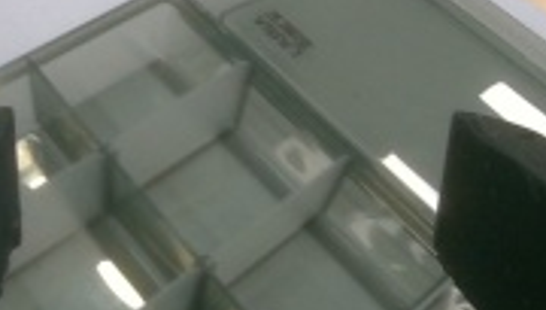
What's the distance between the dividers at pixel (183, 123) and pixel (104, 156)? A rough figure will do. 4cm.
Verify: pixel (362, 129) has smaller depth from the camera than pixel (350, 302). Answer yes or no. No.
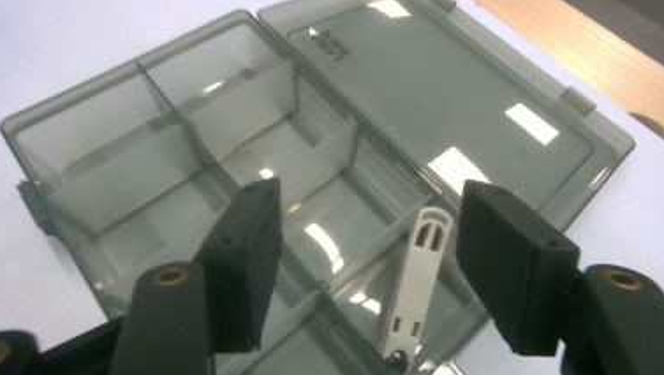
What's the distance between the single white slotted strip at pixel (416, 282) and pixel (485, 363)? A rough figure will do. 6cm.
Verify: the single white slotted strip at pixel (416, 282) has smaller depth from the camera than pixel (349, 13). Answer yes or no. Yes.
